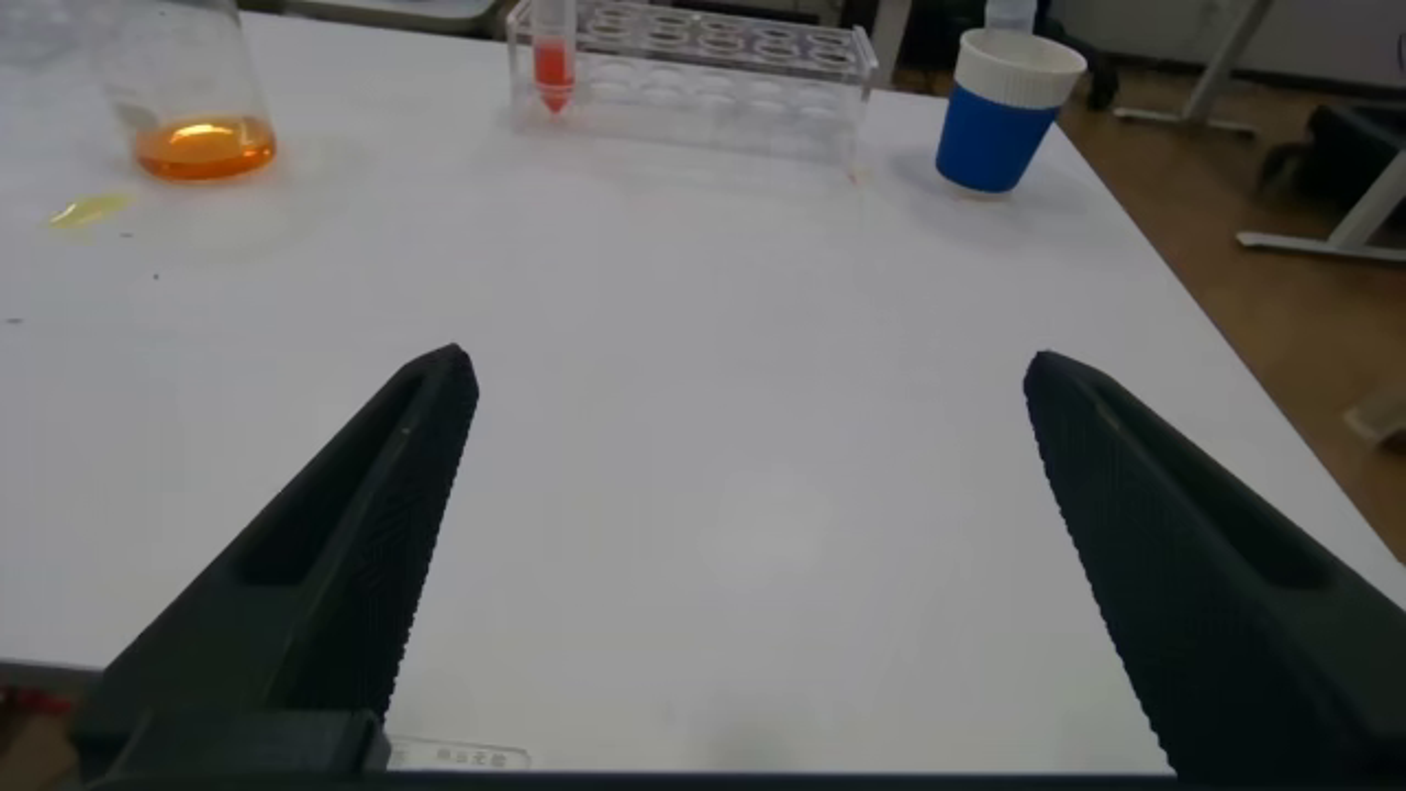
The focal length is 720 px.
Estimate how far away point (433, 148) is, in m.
0.47
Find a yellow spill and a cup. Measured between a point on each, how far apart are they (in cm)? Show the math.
Yellow spill: at (104, 205), depth ≈ 38.9 cm
Cup: at (1018, 69), depth ≈ 42.4 cm
Offset across the image ≈ 52.7 cm
Depth offset = 42.4 − 38.9 = 3.5 cm
Straight-line distance = √(offset across the image² + depth offset²) = √(52.7² + 3.5²) = 52.8 cm
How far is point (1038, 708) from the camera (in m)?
0.24
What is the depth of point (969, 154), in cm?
47.5
